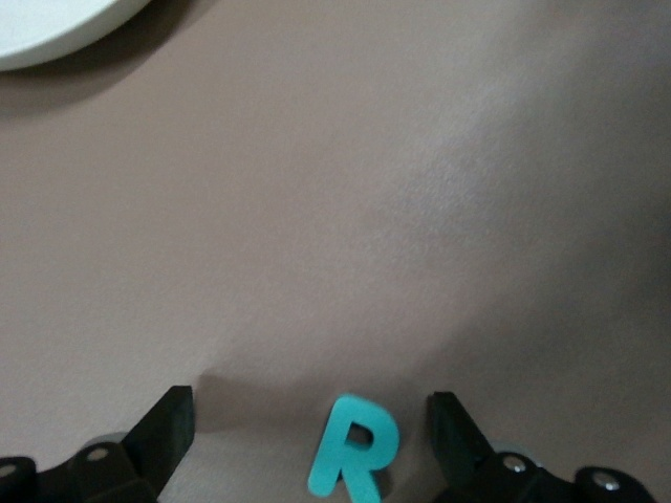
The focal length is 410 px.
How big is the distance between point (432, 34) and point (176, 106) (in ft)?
0.37

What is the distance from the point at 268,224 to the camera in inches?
6.29

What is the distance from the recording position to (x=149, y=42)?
17.8cm

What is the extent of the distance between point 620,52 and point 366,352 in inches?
6.12

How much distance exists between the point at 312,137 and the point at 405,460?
0.13 m

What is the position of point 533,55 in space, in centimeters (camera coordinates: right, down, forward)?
(7.9, -8.2, 16.3)

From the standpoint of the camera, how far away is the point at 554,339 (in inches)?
5.69

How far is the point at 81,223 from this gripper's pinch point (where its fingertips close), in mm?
122

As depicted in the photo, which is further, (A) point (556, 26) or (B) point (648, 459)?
(A) point (556, 26)

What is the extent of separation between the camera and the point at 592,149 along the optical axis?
15.5 centimetres

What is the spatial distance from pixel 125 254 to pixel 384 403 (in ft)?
0.38

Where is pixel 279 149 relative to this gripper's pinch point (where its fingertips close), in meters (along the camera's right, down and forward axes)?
(-0.014, -0.106, 0.001)

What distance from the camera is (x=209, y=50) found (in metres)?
0.17

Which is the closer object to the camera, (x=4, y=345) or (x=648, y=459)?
(x=648, y=459)

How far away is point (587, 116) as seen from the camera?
157mm

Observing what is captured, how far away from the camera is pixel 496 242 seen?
0.499 ft

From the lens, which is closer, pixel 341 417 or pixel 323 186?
pixel 341 417

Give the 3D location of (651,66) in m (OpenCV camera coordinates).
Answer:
(0.123, -0.075, 0.159)

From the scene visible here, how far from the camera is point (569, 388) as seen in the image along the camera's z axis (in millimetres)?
141

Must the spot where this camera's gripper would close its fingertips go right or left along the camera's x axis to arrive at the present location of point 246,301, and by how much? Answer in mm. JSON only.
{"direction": "left", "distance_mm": 25}

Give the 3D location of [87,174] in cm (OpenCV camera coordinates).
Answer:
(-10.5, -3.4, 16.9)

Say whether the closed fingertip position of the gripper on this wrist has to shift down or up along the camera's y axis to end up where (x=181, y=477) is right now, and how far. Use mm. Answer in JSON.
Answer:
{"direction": "down", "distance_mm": 18}

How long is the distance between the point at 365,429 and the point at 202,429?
6.0 centimetres

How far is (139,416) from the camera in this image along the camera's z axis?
151 millimetres

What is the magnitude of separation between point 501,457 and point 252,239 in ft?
0.36
